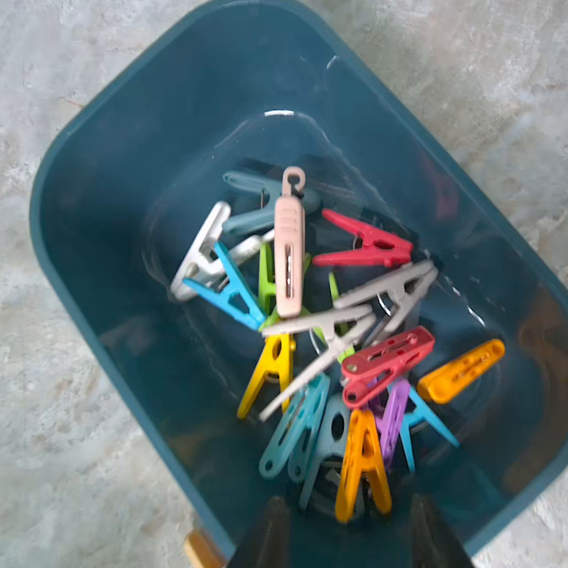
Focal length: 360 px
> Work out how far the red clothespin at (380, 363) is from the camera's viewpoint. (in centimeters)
17.7 centimetres
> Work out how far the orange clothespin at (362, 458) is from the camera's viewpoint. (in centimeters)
17.9 centimetres
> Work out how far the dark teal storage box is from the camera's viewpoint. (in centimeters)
21.1 centimetres
